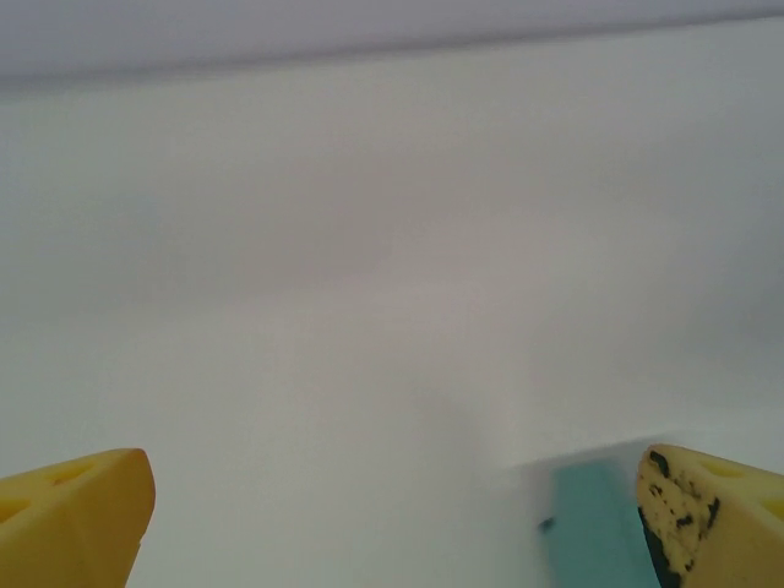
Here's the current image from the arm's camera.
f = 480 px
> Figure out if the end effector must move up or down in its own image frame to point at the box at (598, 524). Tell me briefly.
Down, in the image.
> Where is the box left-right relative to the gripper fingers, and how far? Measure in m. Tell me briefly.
Close to 0.127 metres to the right.
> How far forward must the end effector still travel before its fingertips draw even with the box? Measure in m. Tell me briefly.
That'd be 0.136 metres.
